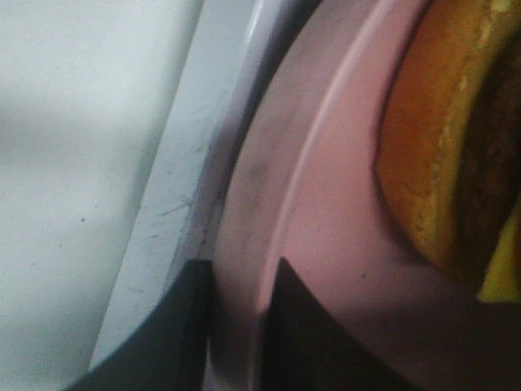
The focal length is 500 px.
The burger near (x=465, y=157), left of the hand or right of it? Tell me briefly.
Looks like right.
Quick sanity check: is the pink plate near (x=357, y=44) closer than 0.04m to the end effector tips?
no
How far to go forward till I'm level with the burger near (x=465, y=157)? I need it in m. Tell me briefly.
0.026m ahead.
